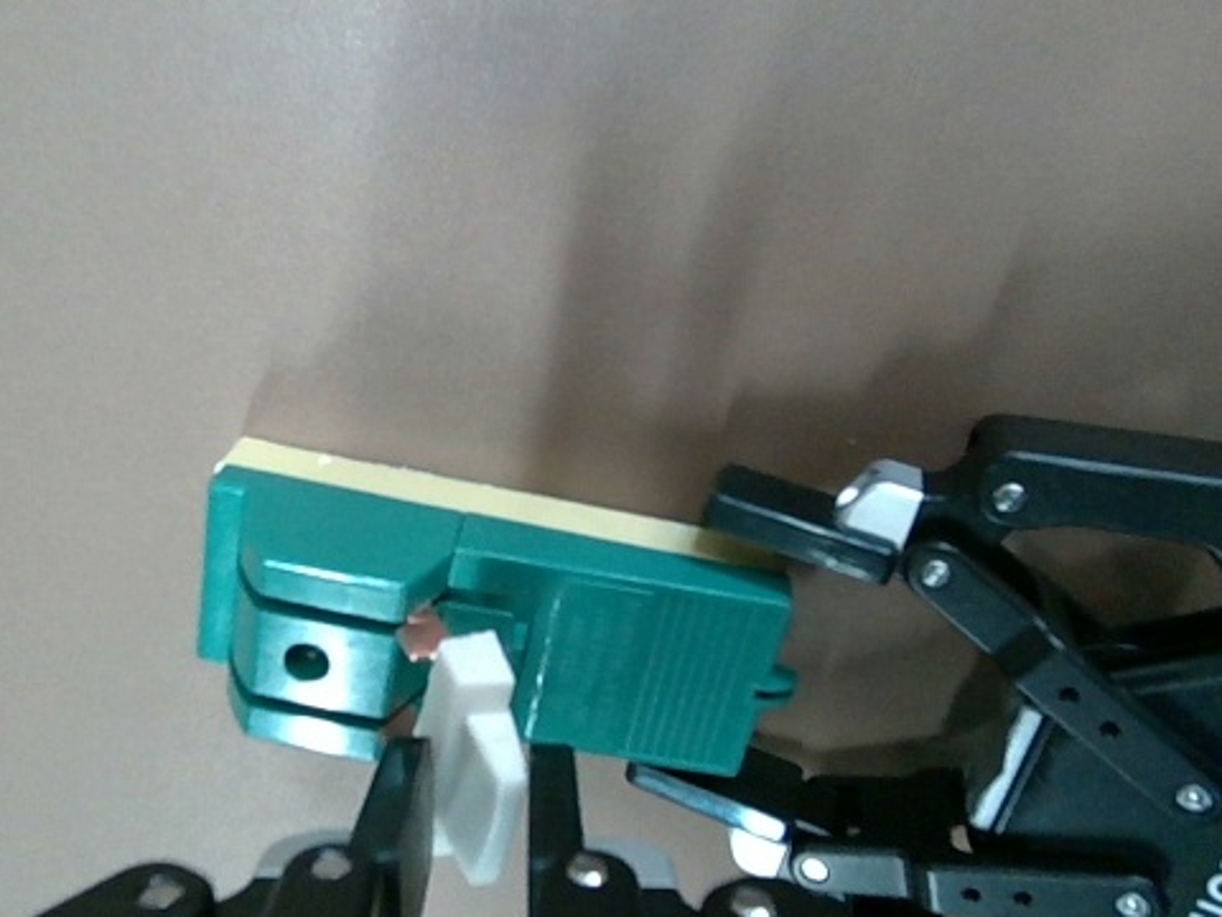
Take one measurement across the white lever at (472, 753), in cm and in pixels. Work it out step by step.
Actual span ≈ 3.8 cm
Edges: (454, 638), (493, 882)
Apparent span = sqrt((493 - 454)^2 + (882 - 638)^2) = 247 px
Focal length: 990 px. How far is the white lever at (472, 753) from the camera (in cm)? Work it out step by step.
Distance from the camera = focal length * actual span / apparent span = 990 * 3.8 / 247 = 15.2 cm
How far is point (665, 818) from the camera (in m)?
0.248
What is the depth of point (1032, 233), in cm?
19.2
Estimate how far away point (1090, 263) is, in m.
0.193
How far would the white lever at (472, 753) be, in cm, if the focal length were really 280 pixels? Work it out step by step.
Distance from the camera = focal length * actual span / apparent span = 280 * 3.8 / 247 = 4.3 cm
